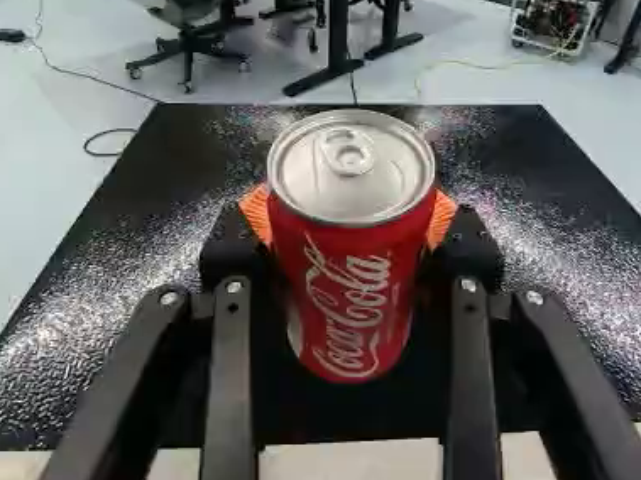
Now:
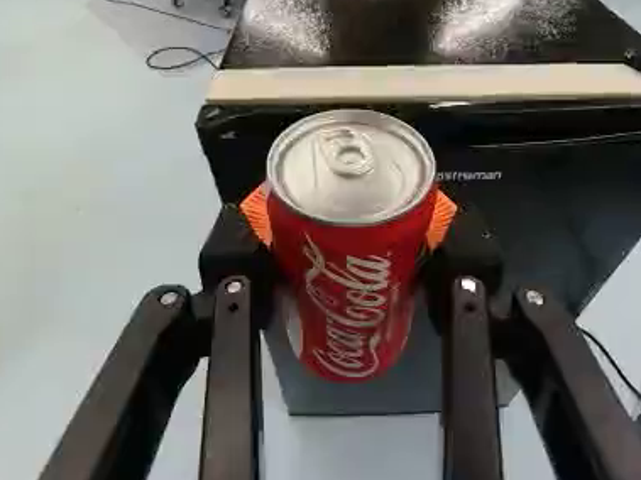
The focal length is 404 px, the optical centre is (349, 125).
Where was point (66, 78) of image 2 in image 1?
out of view
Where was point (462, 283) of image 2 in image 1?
on the gripper
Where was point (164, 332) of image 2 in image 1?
on the gripper
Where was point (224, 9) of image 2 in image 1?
[184, 84]
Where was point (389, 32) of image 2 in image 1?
hidden
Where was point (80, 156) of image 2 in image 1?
out of view
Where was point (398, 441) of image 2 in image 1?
out of view
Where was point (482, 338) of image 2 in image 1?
on the gripper
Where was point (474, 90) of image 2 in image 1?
out of view
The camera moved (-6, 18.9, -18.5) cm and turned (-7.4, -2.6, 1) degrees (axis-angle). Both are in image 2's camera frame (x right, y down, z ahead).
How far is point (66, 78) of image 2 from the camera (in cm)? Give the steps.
Match in image 1: out of view, so can't triangulate
Depth ≈ 177.2 cm
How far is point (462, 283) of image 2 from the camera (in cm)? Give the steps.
Match in image 1: it moves with the camera, so can't triangulate
Depth ≈ 12.7 cm
